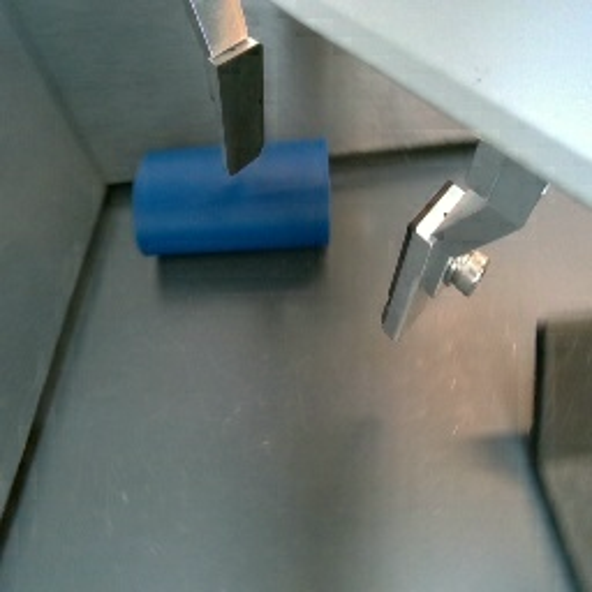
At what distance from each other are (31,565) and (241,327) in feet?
0.353

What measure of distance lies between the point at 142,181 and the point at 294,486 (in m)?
0.132

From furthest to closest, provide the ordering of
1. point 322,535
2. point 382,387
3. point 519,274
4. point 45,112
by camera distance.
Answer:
1. point 45,112
2. point 519,274
3. point 382,387
4. point 322,535

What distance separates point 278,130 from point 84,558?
0.618 feet

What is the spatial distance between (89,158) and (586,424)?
26.9 centimetres

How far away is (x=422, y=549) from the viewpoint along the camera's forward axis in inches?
5.10

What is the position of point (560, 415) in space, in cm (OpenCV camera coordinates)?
(9.9, 3.2, 13.1)

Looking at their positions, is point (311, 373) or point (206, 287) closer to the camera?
point (311, 373)

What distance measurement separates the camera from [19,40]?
21.3 centimetres

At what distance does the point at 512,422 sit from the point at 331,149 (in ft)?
0.481

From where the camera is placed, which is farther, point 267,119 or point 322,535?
point 267,119

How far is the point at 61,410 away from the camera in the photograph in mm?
164

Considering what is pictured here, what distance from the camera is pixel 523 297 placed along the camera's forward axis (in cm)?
17.8

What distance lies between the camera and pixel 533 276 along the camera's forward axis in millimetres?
184

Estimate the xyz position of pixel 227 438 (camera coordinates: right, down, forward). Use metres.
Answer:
(-0.026, 0.045, 0.154)

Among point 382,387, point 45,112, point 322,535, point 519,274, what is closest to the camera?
point 322,535

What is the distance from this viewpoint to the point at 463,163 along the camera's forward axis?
0.230 meters

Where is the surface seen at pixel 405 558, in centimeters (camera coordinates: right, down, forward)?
(4.2, 7.0, 12.9)

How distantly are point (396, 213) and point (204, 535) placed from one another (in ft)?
0.525

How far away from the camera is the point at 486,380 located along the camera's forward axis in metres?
0.159

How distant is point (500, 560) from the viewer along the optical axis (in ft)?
0.415

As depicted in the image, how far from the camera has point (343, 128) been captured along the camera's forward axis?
222 mm

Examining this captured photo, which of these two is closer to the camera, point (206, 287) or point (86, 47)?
point (206, 287)
